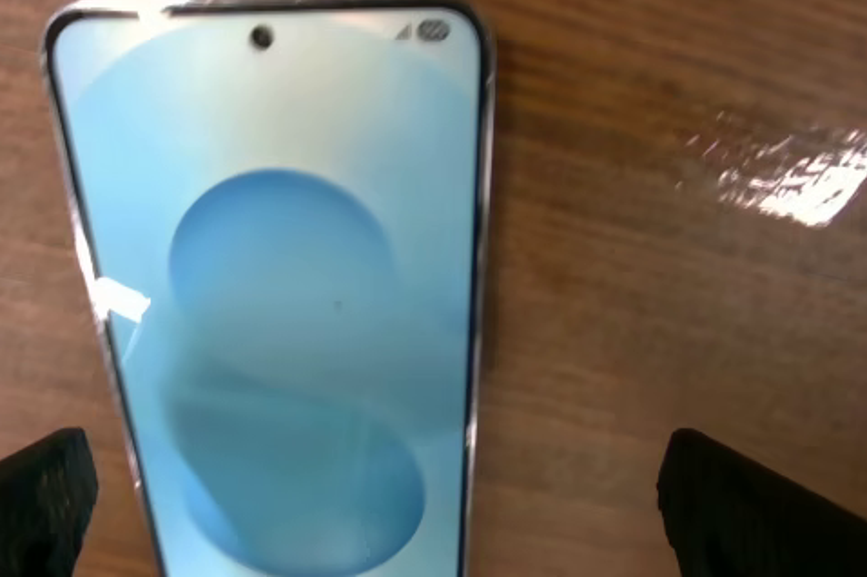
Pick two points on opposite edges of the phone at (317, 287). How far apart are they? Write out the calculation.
True size ≈ 7.1 cm
Edges: (89, 287), (481, 287)
Apparent size = 481 - 89 = 392 px
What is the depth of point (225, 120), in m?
0.09
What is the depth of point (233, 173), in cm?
9.7
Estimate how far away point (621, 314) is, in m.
0.12
